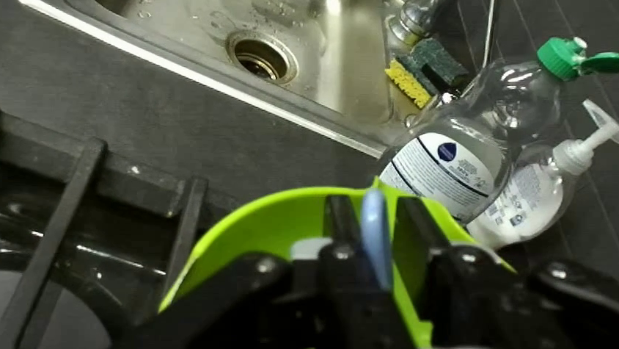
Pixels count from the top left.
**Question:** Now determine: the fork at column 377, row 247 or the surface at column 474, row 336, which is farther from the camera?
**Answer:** fork at column 377, row 247

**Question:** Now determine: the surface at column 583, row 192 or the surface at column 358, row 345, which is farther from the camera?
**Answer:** surface at column 583, row 192

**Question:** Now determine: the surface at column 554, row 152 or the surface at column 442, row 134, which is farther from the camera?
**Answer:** surface at column 554, row 152

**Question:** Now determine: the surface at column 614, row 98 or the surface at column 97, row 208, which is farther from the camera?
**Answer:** surface at column 614, row 98

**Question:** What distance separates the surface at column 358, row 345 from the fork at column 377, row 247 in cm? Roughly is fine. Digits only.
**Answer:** 5

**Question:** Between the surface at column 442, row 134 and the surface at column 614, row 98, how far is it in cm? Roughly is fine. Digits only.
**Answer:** 27

